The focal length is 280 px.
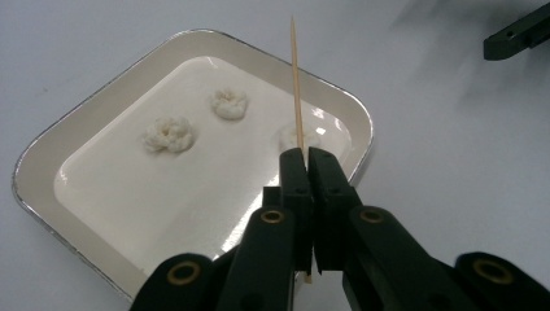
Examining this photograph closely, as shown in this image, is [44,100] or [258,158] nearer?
[258,158]

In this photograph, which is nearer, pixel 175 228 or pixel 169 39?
pixel 175 228

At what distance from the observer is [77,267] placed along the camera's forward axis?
0.14m

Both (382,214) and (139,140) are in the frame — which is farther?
(139,140)

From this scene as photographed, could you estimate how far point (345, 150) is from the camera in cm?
16.8

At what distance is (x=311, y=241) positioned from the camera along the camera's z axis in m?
0.08

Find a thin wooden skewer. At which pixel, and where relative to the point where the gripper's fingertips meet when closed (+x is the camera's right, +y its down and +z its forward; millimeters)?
(296,83), offset (4, -53, 66)

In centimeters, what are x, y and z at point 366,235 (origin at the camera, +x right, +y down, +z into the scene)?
(2.1, 1.8, 6.4)

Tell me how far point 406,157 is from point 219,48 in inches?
5.71

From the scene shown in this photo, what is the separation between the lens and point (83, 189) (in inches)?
6.01

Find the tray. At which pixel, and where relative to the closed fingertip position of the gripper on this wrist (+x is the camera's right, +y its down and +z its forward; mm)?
(39, 161), offset (-134, -4, 34)

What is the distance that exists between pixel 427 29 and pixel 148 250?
0.26 meters

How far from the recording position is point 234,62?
0.657 feet

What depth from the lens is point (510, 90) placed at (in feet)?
0.66

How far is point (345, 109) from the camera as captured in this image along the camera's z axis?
17.4 cm

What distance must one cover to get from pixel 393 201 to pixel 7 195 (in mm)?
212

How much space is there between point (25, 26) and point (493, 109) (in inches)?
13.97

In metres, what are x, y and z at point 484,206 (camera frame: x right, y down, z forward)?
(0.116, 0.028, 0.155)

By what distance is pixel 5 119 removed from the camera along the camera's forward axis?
0.18m
